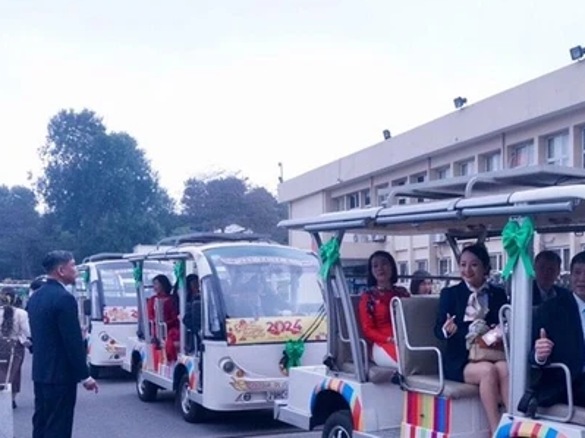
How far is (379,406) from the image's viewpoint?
708 cm

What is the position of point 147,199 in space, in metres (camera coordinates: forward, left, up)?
(63.92, 10.40, 1.34)

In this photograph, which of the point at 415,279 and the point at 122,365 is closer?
the point at 415,279

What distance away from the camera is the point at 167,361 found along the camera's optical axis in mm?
12180

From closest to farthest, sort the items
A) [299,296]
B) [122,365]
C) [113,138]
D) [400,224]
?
[400,224]
[299,296]
[122,365]
[113,138]

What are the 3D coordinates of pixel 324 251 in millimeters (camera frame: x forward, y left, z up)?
(7515, -283, -281)

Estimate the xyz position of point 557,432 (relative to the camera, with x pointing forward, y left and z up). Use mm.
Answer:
(4957, -1575, -1274)

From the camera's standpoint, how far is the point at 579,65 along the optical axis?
2255cm

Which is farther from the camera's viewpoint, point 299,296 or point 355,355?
point 299,296

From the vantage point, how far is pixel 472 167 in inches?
1136

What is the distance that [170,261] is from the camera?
12.5m

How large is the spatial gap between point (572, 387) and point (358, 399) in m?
2.33

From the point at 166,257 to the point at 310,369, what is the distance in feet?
15.3

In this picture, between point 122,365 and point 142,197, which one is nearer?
point 122,365

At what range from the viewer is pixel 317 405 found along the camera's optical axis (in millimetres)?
7789

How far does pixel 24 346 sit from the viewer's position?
39.7 feet

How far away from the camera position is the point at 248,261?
11.0 m

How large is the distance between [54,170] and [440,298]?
5977 centimetres

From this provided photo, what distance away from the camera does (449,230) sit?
25.5ft

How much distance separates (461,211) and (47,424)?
13.4 ft

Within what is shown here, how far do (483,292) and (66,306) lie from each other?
3.58 m

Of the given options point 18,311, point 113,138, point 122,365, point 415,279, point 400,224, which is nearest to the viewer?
point 400,224

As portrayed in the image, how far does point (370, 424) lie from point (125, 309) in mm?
10510
